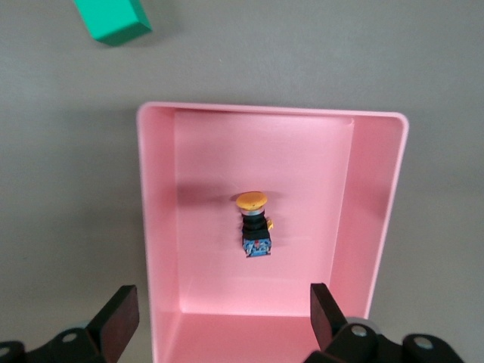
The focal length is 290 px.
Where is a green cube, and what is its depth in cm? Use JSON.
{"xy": [115, 22], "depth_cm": 29.0}
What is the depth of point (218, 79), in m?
0.35
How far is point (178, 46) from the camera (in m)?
0.34
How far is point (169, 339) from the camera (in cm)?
38.9
